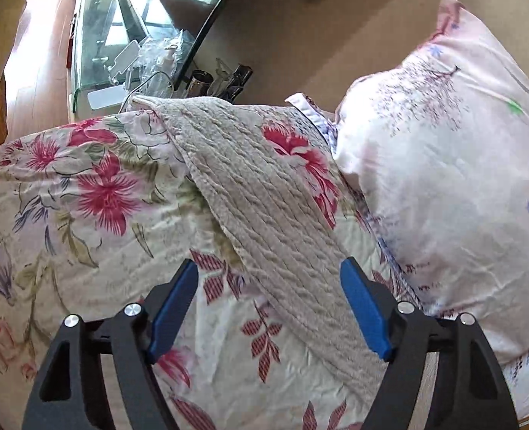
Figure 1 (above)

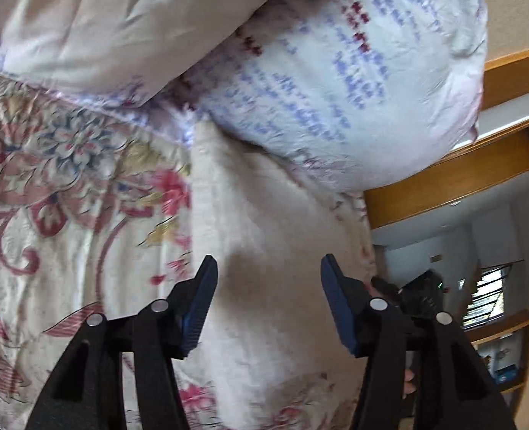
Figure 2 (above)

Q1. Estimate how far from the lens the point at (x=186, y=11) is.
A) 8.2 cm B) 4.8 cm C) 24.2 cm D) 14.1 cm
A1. A)

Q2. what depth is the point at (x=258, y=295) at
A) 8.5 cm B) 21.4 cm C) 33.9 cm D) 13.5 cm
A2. B)

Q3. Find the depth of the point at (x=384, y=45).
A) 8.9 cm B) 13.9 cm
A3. B)

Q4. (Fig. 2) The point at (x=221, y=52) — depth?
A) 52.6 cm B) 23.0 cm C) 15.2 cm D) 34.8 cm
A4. C)

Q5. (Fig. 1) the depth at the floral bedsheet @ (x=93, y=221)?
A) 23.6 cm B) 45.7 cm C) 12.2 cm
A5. C)

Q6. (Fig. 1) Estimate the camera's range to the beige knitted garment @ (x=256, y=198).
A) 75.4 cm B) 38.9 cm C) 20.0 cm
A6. C)

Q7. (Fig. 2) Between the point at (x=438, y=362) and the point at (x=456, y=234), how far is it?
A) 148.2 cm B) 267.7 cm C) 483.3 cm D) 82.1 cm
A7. C)

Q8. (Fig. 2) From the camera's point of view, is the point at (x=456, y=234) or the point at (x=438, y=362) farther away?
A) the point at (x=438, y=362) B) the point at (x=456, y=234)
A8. B)

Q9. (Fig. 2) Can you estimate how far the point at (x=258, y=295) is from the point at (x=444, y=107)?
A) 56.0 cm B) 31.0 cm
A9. B)

